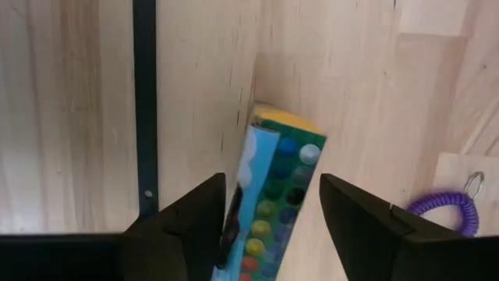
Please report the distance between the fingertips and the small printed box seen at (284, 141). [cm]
Roughly 3.1 cm.
